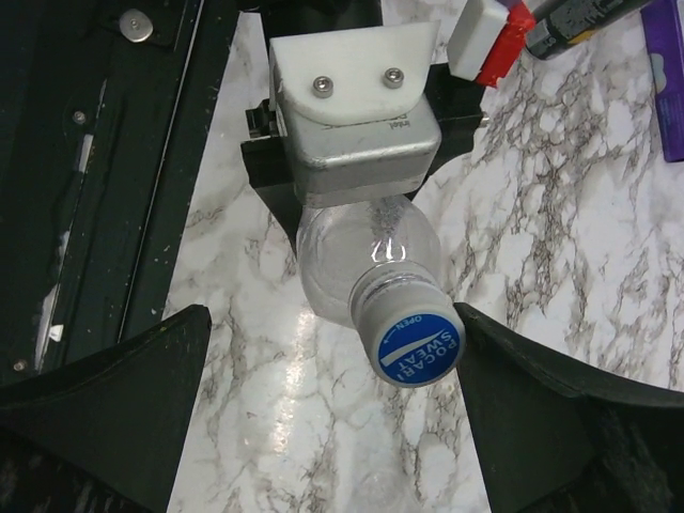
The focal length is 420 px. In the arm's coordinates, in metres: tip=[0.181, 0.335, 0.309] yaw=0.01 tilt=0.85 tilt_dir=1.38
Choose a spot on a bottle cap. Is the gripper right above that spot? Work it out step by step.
Bottle cap: pixel (412, 331)
Where the gripper would land: (322, 308)
Error right in the image ~ 0.017 m
Error up in the image ~ 0.000 m
Image right, in the arm's axes = (cos(yaw), sin(yaw)) = (cos(0.01), sin(0.01)) = (1.000, 0.010)
Image up, in the arm's axes = (-sin(yaw), cos(yaw)) = (-0.010, 1.000)
Move = error right * image right + error up * image up = 0.017 * (1.000, 0.010) + 0.000 * (-0.010, 1.000) = (0.017, 0.000) m
Goal = tip + move = (0.181, 0.335) + (0.017, 0.000) = (0.198, 0.335) m
Distance to move = sqrt(0.017**2 + 0.000**2) = 0.017 m
Lined up (within 0.02 m)? 0.017 < 0.02, so yes
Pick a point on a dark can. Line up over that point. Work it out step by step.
Dark can: pixel (571, 21)
Where the gripper would land: (322, 308)
Error right in the image ~ 0.280 m
Error up in the image ~ 0.235 m
Image right, in the arm's axes = (cos(yaw), sin(yaw)) = (cos(0.01), sin(0.01)) = (1.000, 0.010)
Image up, in the arm's axes = (-sin(yaw), cos(yaw)) = (-0.010, 1.000)
Move = error right * image right + error up * image up = 0.280 * (1.000, 0.010) + 0.235 * (-0.010, 1.000) = (0.278, 0.238) m
Goal = tip + move = (0.181, 0.335) + (0.278, 0.238) = (0.459, 0.573) m
Distance to move = sqrt(0.278**2 + 0.238**2) = 0.366 m
Already lined up (within 0.02 m)? 0.366 >= 0.02, so no
